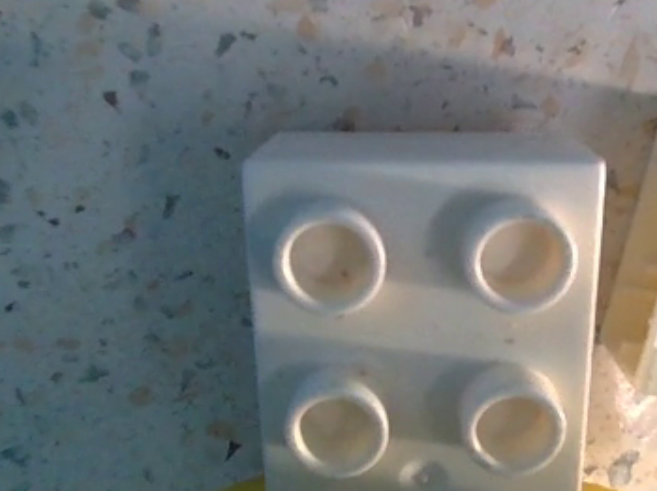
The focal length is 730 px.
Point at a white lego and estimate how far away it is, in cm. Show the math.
Pixel: (425, 265)
Edge pixels: (261, 419), (584, 419)
Span in pixels = 584 − 261 = 323 px
Real span ≈ 3.2 cm
Distance from the camera = focal length × real span / span in pixels = 730 × 3.2 / 323 = 7.2 cm
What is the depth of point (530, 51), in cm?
8.5
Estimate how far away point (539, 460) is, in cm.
7.0
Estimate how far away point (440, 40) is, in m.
0.084
